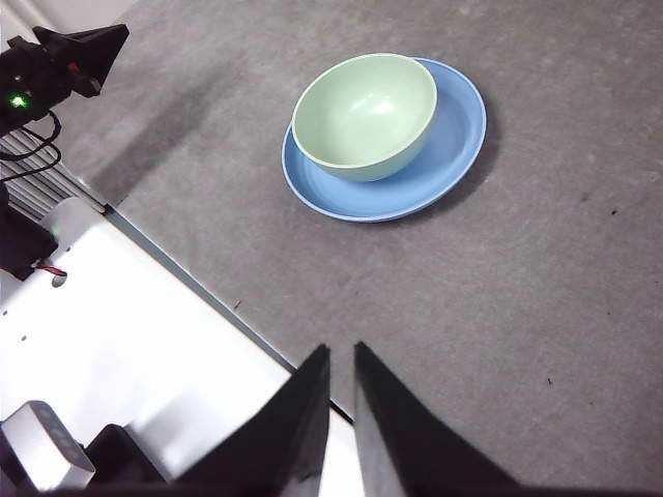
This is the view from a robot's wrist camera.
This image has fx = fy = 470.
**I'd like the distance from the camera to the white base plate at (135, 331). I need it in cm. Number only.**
45

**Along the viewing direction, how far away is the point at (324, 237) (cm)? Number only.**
44

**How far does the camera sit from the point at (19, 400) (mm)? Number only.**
451

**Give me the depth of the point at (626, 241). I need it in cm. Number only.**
36

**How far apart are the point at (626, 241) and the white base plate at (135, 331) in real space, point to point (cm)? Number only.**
43

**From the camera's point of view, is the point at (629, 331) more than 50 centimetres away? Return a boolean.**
false

